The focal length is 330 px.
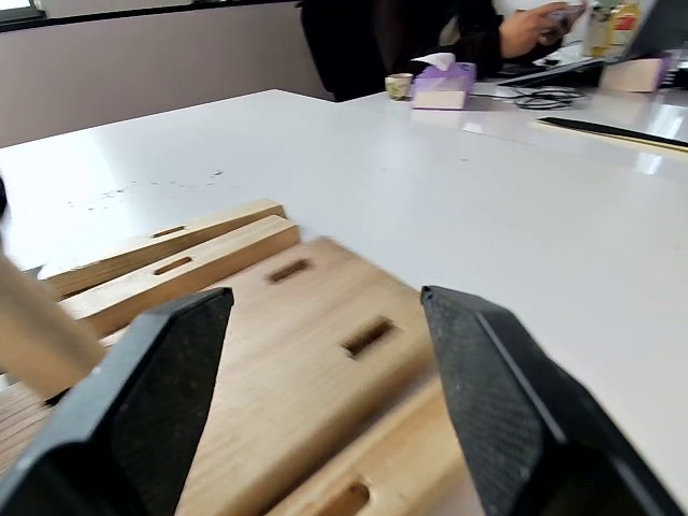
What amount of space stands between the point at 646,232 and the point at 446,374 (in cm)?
32.1

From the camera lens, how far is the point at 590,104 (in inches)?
23.67

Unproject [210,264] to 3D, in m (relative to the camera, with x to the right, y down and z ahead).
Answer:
(-0.100, -0.009, 0.259)

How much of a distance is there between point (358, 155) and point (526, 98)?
429mm

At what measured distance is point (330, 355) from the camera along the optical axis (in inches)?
7.01

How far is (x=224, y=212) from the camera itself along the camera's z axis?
1.072 ft

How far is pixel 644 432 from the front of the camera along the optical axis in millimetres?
160

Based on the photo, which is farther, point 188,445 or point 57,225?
point 57,225

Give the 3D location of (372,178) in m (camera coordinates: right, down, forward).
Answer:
(0.046, -0.123, 0.412)

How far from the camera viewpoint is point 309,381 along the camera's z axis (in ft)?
0.544

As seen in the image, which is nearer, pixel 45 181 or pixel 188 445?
pixel 188 445

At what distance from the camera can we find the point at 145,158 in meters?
0.528

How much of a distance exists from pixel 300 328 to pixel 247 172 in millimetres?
329

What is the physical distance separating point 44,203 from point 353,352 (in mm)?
475

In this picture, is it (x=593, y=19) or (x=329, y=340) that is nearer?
(x=329, y=340)

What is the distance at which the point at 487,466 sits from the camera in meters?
0.067

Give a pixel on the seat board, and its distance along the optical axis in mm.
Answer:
(324, 334), 190 mm

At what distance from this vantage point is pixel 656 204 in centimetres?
31.8
